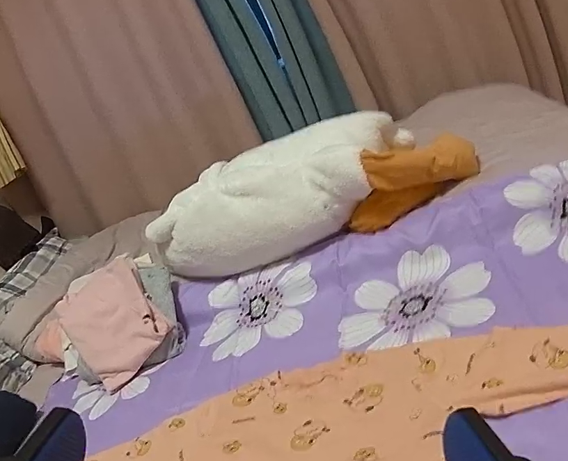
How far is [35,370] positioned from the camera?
1.01m

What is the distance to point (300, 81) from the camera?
4.692 feet

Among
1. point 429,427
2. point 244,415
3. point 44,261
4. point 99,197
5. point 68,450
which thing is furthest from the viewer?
point 99,197

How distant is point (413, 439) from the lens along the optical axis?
0.38 m

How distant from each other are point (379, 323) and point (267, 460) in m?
0.26

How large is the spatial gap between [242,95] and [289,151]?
82.8 centimetres

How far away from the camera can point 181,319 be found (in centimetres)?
86.2

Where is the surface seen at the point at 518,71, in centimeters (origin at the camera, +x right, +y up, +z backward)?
(82.4, 59.0, -128.5)

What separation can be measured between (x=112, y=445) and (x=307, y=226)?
0.50m

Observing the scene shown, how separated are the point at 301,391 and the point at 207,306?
1.191 ft

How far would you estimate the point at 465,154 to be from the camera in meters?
0.79

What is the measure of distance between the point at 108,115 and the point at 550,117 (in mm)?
1551

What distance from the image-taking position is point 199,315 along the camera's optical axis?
84.9 cm

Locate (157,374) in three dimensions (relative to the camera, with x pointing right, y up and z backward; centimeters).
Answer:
(-23.9, -26.8, -74.9)

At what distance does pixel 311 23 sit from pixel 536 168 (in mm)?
975

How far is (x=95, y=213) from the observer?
176.7cm

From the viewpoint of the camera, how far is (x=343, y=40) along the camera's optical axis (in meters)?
1.34

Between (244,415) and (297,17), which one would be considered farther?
(297,17)

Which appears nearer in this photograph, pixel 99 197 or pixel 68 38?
pixel 68 38

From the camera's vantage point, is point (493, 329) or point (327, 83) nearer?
point (493, 329)

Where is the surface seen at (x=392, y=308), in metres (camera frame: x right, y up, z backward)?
(0.165, -0.115, -0.623)

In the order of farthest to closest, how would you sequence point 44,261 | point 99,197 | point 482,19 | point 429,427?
point 99,197, point 44,261, point 482,19, point 429,427

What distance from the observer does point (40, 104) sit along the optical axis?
5.211ft
